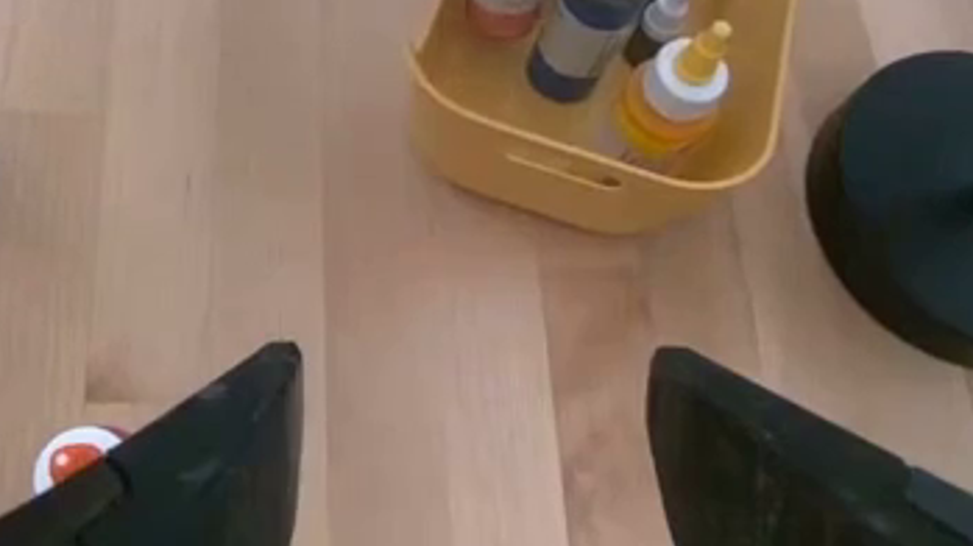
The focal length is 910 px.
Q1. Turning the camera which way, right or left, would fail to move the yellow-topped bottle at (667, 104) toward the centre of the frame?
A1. left

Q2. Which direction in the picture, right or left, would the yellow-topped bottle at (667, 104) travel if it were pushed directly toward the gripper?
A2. left

